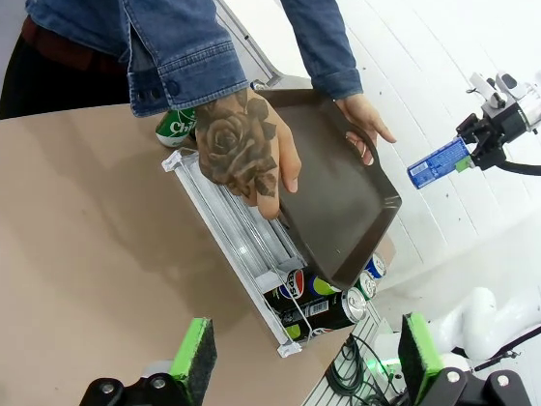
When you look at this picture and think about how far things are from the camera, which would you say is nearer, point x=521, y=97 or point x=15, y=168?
point x=15, y=168
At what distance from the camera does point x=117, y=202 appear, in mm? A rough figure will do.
around 457 mm
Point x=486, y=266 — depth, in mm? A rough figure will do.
around 1650 mm
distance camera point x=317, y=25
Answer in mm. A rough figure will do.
around 619 mm
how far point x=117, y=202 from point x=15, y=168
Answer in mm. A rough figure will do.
around 152 mm
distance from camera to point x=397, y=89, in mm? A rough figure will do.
around 1648 mm
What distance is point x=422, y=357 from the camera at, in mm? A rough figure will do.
around 101 mm
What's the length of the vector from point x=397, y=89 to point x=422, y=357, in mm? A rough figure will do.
around 1775 mm
